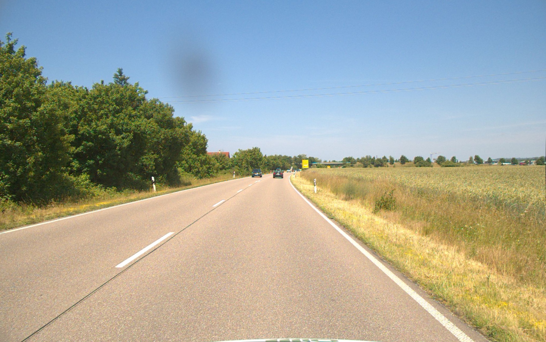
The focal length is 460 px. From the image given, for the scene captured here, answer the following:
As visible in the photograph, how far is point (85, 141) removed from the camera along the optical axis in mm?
28053

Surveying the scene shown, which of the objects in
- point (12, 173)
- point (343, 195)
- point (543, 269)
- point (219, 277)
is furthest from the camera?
point (343, 195)

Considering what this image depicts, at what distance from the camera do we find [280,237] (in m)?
10.5

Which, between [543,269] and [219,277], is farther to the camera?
[543,269]

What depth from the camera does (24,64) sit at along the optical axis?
67.3ft

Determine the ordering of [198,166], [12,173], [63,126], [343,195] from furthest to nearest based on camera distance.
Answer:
[198,166]
[343,195]
[63,126]
[12,173]

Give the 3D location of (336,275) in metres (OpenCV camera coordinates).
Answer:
(0.87, 1.52, 6.84)

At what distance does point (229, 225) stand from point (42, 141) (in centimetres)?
1210

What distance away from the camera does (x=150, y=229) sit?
11.8 m

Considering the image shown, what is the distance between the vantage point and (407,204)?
59.3 feet

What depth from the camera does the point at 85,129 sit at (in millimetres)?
27520

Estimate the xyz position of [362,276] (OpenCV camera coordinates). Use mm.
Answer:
(1253, 1515, 6755)

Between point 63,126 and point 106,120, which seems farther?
point 106,120

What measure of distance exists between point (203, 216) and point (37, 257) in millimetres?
7360

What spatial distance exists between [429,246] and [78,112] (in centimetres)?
2385

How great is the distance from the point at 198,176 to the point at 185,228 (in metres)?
47.4

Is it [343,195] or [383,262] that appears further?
[343,195]

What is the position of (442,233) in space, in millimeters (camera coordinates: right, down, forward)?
(4313, 1631, 11989)

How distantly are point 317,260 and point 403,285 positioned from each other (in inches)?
73.8

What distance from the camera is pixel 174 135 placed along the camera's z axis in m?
38.8

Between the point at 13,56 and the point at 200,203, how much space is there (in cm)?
1035

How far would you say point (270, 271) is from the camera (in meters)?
7.00

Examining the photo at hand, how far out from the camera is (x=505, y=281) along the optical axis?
23.4ft
